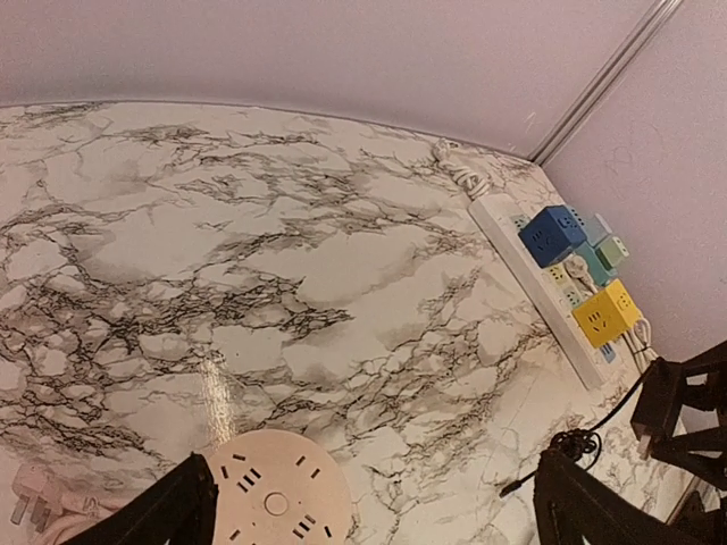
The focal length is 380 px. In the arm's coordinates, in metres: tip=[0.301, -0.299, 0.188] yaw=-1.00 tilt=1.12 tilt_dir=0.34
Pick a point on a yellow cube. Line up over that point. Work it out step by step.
Yellow cube: at (609, 312)
Going straight down, the gripper lands at: (272, 502)
Error right in the image ≈ 0.361 m
Error up in the image ≈ 0.192 m
Image right, in the arm's axes = (cos(yaw), sin(yaw)) = (cos(-1.00), sin(-1.00)) = (0.540, -0.841)
Image up, in the arm's axes = (-sin(yaw), cos(yaw)) = (0.841, 0.540)
Move = error right * image right + error up * image up = 0.361 * (0.540, -0.841) + 0.192 * (0.841, 0.540) = (0.356, -0.200) m
Target = tip + move = (0.301, -0.299) + (0.356, -0.200) = (0.657, -0.499) m
Length of the move = sqrt(0.356^2 + (-0.200)^2) = 0.408 m
Lined up before the move (within 0.02 m)? 0.408 >= 0.02, so no
